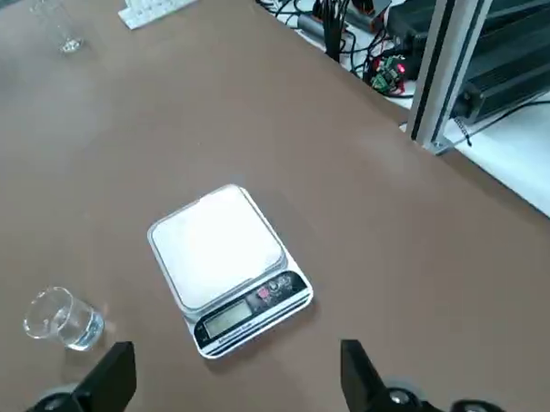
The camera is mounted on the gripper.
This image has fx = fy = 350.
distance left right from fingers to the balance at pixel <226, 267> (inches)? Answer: left: 1.3 in
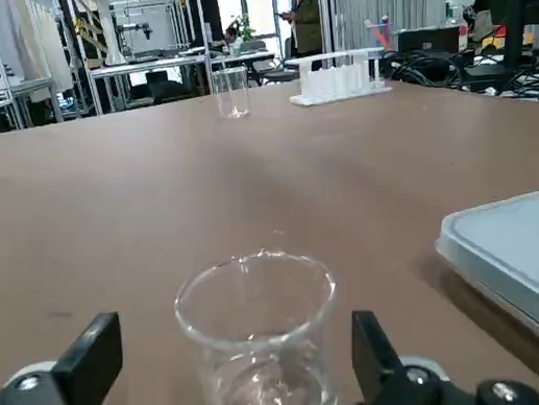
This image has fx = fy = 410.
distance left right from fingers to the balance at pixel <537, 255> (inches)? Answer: right: 5.7 in
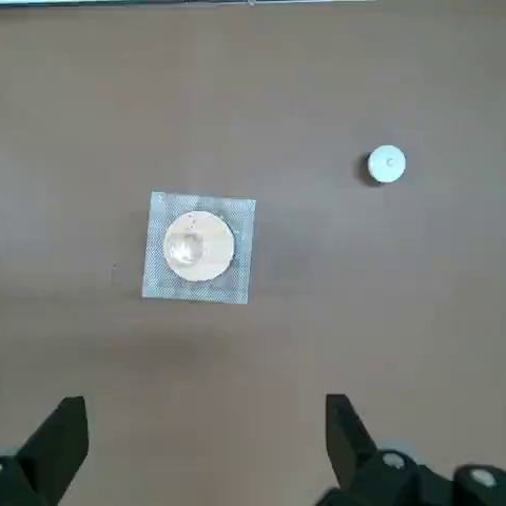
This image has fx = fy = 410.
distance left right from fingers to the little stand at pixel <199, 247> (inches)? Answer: left: 1.2 in
